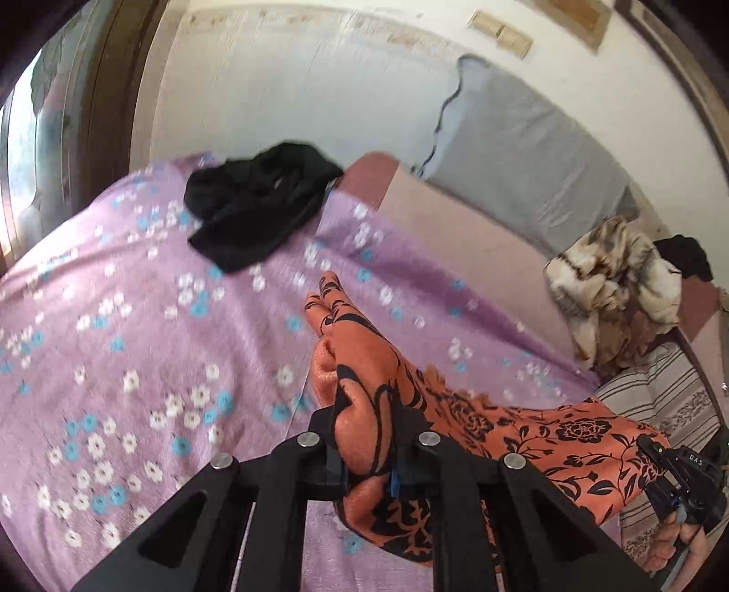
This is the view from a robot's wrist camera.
Which lies at the greater depth: the spot at pixel (456, 253) or the spot at pixel (221, 238)?
Answer: the spot at pixel (456, 253)
Please identify which of the spot at pixel (438, 299) and the spot at pixel (233, 246) is nearest the camera.
Answer: the spot at pixel (233, 246)
Range to the spot at pixel (412, 189)?
Answer: ~53.7 cm
